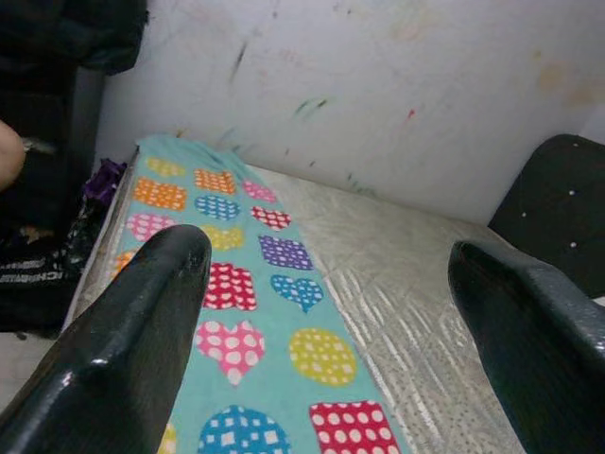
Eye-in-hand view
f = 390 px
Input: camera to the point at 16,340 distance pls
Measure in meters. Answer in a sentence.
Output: The camera is 0.947m from the point at 16,340.
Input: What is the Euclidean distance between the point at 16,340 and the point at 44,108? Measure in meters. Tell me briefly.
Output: Somewhere around 0.577m.
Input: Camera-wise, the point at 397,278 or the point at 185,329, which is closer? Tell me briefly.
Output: The point at 185,329, it seems.
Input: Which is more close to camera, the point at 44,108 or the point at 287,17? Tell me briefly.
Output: Closer: the point at 44,108
